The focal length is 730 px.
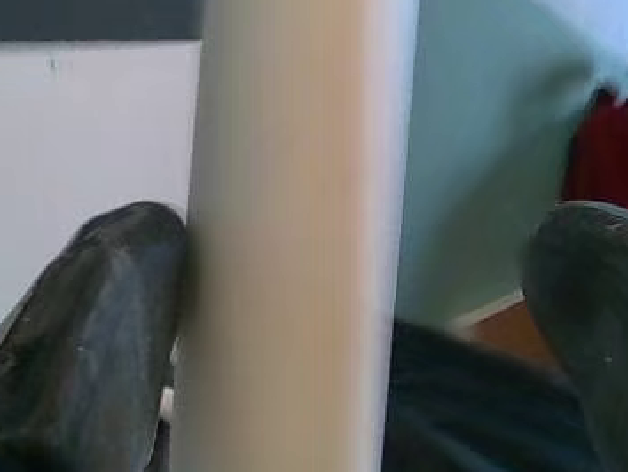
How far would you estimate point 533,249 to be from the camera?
9.4cm

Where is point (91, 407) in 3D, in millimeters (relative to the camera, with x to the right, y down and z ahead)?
(-20, 15, 64)

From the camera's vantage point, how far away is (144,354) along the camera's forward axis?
78 mm

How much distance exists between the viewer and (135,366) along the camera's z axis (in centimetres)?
7.5

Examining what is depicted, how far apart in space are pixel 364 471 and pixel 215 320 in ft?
0.09

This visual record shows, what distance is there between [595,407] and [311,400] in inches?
1.34

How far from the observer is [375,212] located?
0.10 metres

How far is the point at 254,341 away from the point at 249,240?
0.042ft

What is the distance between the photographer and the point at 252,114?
0.296ft

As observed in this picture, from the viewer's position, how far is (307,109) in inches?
3.51

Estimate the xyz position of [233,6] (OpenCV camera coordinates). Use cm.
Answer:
(-1.1, -3.0, 9.3)

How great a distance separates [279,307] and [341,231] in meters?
0.01

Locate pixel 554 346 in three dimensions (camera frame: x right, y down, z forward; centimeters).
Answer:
(3.1, 1.4, 9.3)

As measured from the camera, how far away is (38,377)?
0.205ft

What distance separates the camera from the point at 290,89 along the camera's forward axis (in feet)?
0.29

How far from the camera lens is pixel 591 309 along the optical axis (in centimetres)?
8.4

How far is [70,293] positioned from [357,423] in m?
0.04
